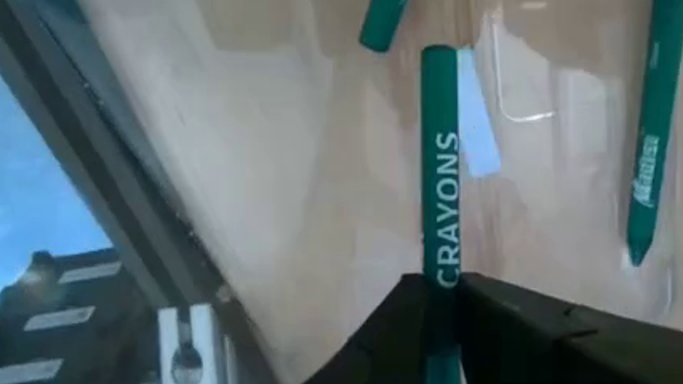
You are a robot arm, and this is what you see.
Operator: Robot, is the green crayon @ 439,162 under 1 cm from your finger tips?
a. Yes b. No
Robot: b
